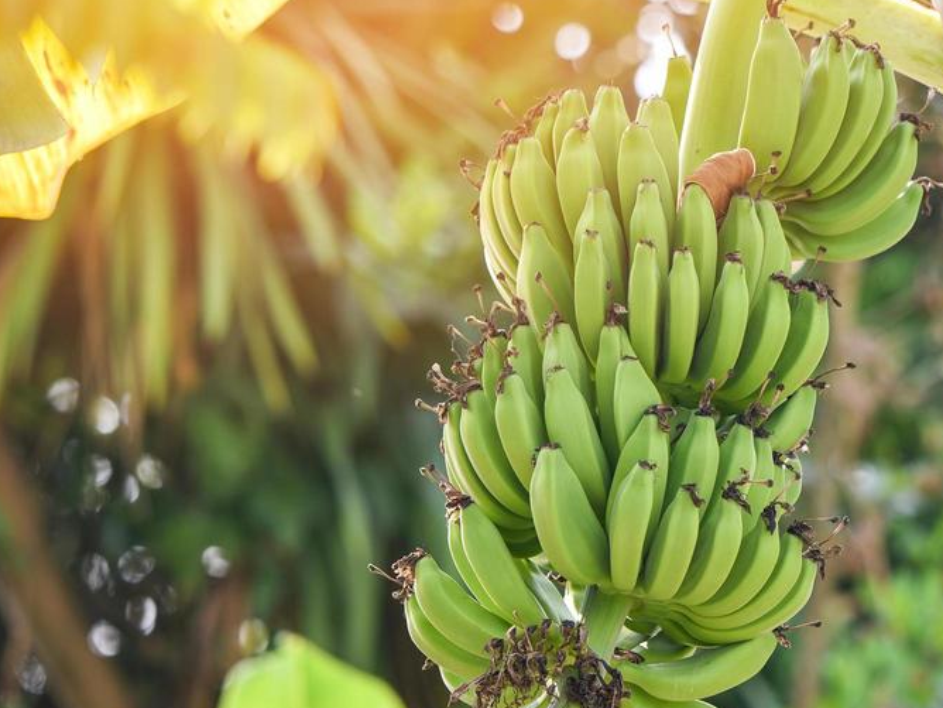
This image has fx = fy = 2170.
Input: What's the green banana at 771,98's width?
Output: 4 cm
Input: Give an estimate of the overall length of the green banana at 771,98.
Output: 12 cm
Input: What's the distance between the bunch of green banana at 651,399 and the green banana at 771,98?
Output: 26 cm
